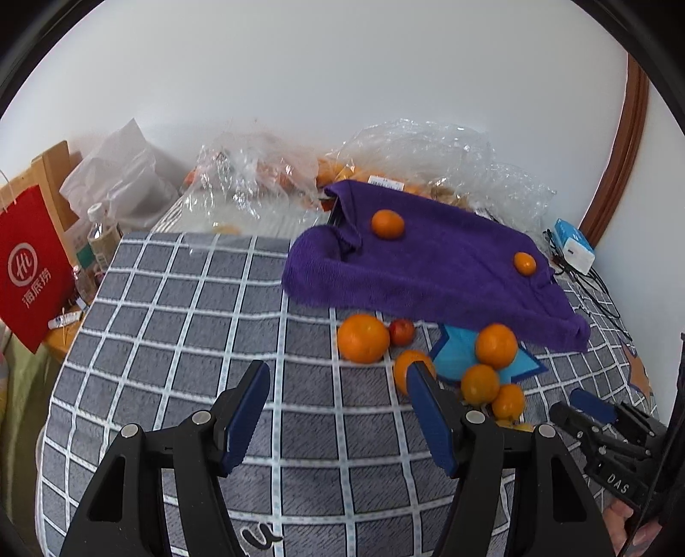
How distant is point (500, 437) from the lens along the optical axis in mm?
60

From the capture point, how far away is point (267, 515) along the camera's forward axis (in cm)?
11.1

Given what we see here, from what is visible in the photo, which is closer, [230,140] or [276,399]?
[276,399]

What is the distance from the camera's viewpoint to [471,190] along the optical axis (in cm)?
39.4

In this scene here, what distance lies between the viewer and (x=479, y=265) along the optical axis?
31.7cm

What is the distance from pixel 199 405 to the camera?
0.509 ft

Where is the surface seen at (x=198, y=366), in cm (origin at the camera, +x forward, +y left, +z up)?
(17.4, 10.5, -5.2)

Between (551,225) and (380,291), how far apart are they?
625 millimetres

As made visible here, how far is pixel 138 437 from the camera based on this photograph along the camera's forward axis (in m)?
0.06

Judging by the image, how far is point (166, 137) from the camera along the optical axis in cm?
39.2

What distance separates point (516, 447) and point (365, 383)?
138 millimetres

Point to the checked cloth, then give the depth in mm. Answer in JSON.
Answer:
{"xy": [180, 326], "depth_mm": 194}

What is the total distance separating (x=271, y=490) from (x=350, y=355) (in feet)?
0.36

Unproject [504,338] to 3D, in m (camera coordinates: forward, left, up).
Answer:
(0.195, -0.144, -0.035)

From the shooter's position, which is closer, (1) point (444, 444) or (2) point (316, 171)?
(1) point (444, 444)

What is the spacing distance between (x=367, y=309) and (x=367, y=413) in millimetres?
95

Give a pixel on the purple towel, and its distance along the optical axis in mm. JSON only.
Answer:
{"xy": [428, 266], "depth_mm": 293}

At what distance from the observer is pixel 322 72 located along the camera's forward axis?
1.094ft

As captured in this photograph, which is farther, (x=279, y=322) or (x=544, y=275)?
(x=544, y=275)
